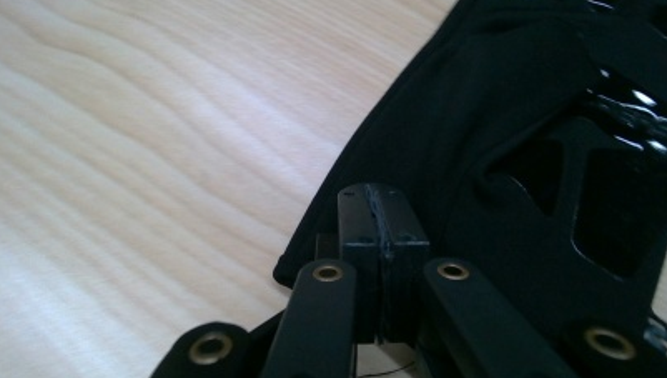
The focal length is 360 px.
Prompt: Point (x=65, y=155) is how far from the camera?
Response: Maybe 0.127 m.

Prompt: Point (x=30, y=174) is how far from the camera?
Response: Maybe 0.124 m.

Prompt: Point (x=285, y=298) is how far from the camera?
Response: Maybe 0.109 m.

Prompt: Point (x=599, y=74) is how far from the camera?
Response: Maybe 0.133 m.

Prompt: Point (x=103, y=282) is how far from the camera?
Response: Maybe 0.110 m.

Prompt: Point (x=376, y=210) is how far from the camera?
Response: Maybe 0.088 m.

